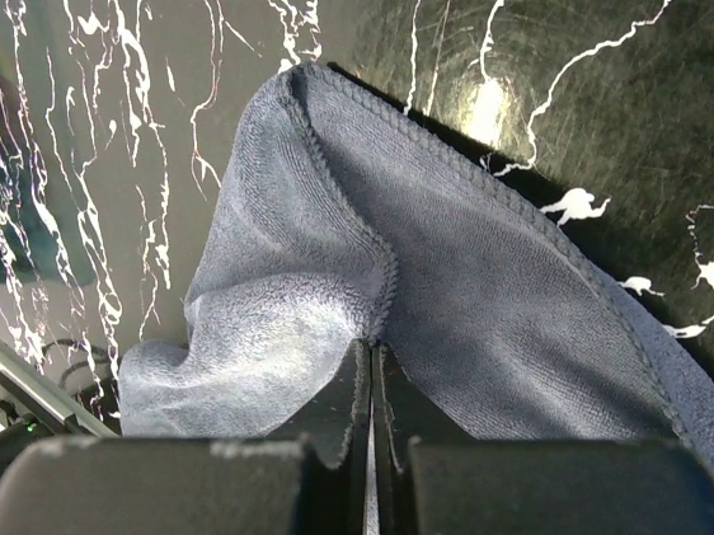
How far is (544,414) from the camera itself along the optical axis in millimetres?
166

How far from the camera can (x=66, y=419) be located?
0.455 meters

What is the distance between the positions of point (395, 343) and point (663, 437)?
0.093 metres

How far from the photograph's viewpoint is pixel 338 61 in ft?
0.589

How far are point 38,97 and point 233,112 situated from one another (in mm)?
165

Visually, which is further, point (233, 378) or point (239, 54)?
point (233, 378)

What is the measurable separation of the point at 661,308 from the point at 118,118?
0.262 meters

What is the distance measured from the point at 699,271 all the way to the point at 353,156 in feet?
0.381

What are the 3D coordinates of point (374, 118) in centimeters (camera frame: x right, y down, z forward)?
(0.6, -5.1, 17.3)

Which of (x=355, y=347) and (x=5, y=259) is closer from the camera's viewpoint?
(x=355, y=347)

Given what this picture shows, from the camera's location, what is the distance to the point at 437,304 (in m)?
0.183

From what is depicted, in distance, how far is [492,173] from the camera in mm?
160

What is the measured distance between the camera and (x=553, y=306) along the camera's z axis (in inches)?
6.23

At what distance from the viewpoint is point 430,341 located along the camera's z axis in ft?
0.608

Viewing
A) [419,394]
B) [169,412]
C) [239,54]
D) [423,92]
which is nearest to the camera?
[419,394]

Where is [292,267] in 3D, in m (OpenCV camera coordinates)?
(-0.026, 0.000, 0.202)

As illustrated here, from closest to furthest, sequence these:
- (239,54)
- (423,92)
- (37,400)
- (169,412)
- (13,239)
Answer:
(423,92) < (239,54) < (169,412) < (13,239) < (37,400)

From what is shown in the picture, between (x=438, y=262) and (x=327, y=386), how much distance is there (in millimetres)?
86

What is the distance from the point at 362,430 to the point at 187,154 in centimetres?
19.6

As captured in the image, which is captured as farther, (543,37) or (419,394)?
(543,37)

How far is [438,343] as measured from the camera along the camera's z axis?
0.605 ft

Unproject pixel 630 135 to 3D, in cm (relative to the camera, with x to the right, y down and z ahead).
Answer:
(7.5, -3.6, 13.3)

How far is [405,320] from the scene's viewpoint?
18.8 centimetres
